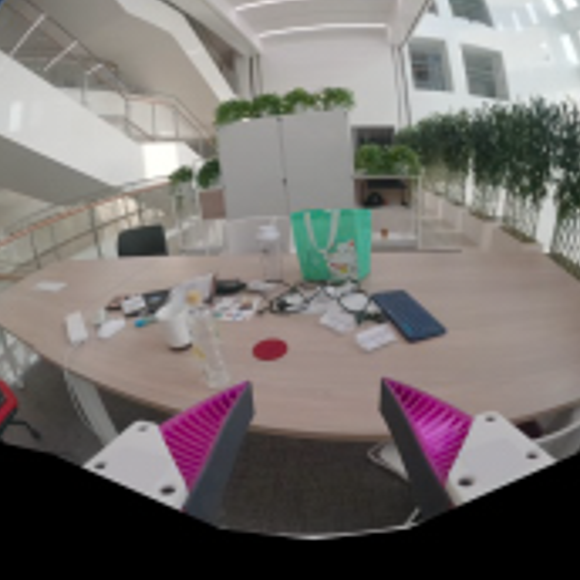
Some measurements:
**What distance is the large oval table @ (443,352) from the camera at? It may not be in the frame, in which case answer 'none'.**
0.62 meters.

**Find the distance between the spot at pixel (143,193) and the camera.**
5.23 meters.

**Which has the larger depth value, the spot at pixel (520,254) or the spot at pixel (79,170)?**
The spot at pixel (79,170).

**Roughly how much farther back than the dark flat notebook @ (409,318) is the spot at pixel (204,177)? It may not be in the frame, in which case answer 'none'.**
2.92 meters.

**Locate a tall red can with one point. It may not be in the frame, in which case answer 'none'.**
none

